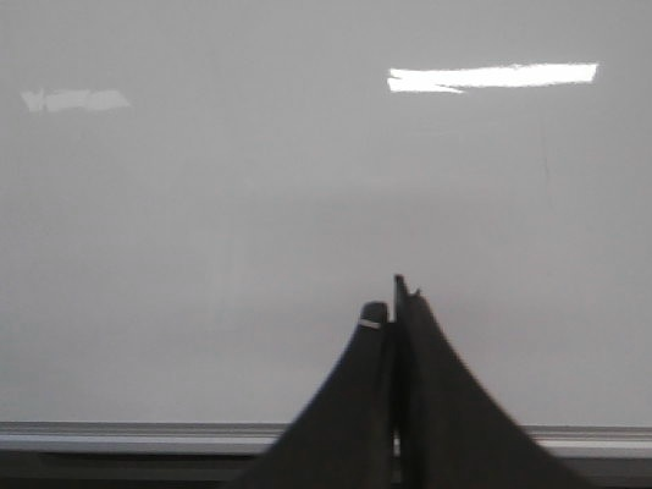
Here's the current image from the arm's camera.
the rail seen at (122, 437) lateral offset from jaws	left: 17.0cm
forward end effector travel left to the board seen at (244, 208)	23.0cm
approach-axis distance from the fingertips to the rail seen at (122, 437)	20.1cm
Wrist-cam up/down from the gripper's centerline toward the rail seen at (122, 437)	down
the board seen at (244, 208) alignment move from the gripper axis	left: 8.9cm and down: 6.9cm
